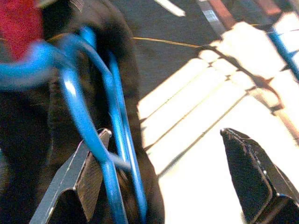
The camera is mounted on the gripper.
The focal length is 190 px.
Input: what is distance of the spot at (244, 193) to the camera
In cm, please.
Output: It's about 8.3 centimeters away.
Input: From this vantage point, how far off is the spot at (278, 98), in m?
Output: Somewhere near 0.940 meters.
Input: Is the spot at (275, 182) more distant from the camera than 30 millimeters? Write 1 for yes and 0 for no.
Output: 1
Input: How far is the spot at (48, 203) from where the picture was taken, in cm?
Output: That's 6.4 centimeters.
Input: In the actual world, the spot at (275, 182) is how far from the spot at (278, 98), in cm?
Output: Just about 105.4 centimeters.
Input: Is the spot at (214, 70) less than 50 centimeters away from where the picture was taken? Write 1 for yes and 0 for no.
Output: 0
